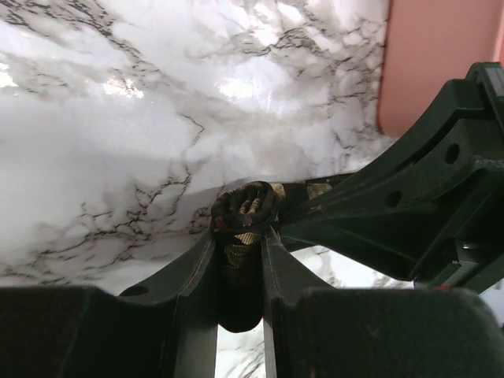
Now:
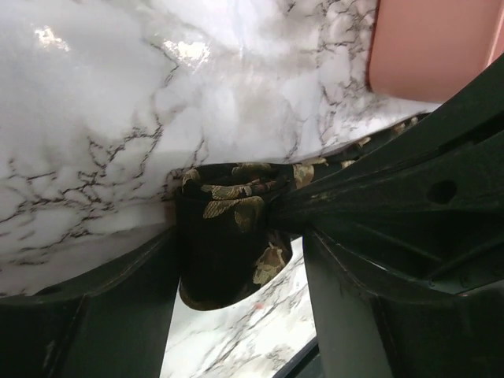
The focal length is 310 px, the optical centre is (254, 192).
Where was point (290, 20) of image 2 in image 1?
[300, 82]
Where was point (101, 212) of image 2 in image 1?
[142, 241]
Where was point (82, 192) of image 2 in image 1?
[129, 226]
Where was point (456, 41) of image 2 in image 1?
hidden
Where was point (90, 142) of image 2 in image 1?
[137, 189]
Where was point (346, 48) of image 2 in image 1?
[358, 98]
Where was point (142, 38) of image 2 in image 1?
[176, 112]
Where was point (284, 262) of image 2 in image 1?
moved
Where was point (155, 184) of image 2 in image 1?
[185, 220]
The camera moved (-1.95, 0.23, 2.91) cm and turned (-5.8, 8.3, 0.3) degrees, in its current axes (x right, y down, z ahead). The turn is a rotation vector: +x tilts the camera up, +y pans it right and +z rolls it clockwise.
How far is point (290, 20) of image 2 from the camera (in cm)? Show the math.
In image 1: (300, 82)
Lens distortion: small
With the camera's turn undone = (300, 82) rotated by (5.8, -8.3, -0.3) degrees = (255, 47)
Disparity in x = 255 − 290 = -35 px
Pixels from centre = 255 − 254 = 1 px
Depth = (focal length × move right − pixels from centre × move ahead) / disparity = (310 × (-1.95) − 1 × 2.91) / (-35) = (-604.5 − 2.91) / (-35) = -607.41 / (-35) = 17.4 cm
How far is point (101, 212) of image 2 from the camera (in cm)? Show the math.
In image 1: (142, 241)
Lens distortion: small
With the camera's turn undone = (142, 241) rotated by (5.8, -8.3, -0.3) degrees = (90, 212)
Disparity in x = 90 − 101 = -11 px
Pixels from centre = 90 − 254 = -164 px
Depth = (focal length × move right − pixels from centre × move ahead) / disparity = (310 × (-1.95) − (-164) × 2.91) / (-11) = (-604.5 − (-477.24)) / (-11) = -127.26 / (-11) = 11.6 cm
